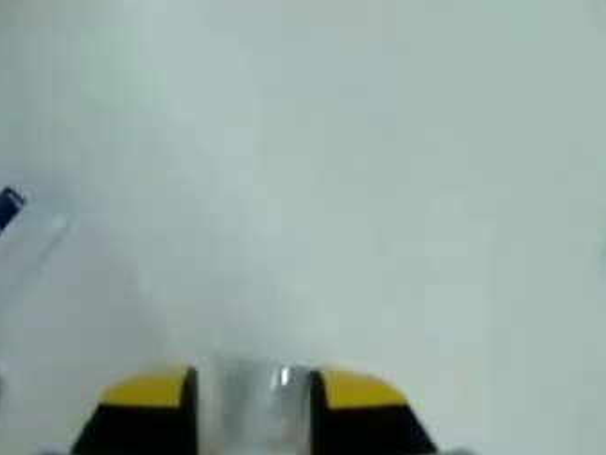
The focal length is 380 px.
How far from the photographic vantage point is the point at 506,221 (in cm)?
17.5

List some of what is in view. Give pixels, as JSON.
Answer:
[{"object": "clear cap", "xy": [259, 393]}]

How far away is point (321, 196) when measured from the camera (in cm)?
16.4

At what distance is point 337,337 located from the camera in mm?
143

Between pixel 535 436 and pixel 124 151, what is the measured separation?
241 mm

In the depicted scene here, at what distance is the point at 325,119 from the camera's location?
18.1 cm

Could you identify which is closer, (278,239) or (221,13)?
(278,239)

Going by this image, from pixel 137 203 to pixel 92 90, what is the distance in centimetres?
7.7

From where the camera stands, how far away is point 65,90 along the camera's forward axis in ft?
0.55

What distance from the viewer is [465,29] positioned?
236mm

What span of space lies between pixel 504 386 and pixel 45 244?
8.43 inches

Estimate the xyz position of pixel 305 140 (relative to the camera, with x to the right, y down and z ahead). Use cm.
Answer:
(0.2, -4.1, 17.4)

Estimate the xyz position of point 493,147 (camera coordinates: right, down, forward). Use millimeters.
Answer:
(110, -43, 193)

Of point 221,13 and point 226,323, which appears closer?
point 226,323

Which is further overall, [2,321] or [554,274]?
[554,274]

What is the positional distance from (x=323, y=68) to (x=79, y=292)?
0.17 m

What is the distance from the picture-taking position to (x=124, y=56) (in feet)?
0.59

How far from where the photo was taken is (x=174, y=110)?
0.17 m
